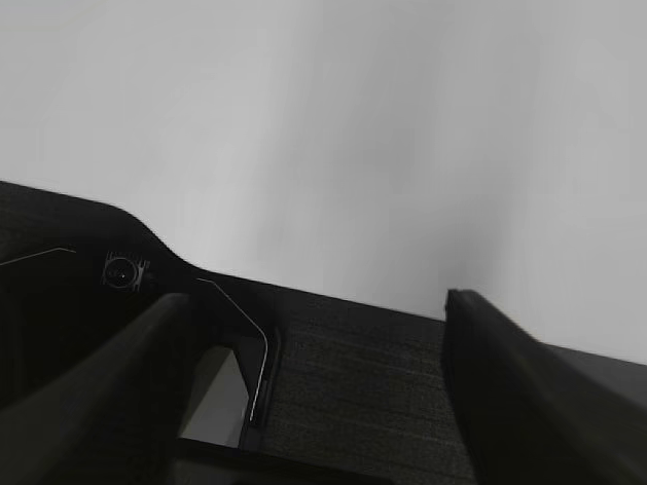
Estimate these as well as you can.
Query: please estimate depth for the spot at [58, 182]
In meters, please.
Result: Depth: 0.288 meters.
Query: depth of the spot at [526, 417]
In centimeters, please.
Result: It's about 8.1 centimeters away.
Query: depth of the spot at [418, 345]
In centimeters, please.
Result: The spot at [418, 345] sits about 112.7 centimeters away.
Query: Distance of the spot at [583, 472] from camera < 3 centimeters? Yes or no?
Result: no
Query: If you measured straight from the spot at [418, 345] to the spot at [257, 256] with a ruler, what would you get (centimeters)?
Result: Looks like 89.6 centimeters.
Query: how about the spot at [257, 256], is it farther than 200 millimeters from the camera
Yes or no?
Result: yes
